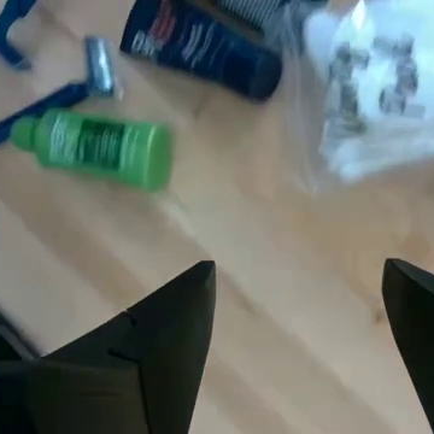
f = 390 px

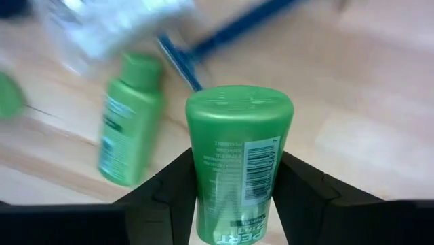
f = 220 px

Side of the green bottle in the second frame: left.
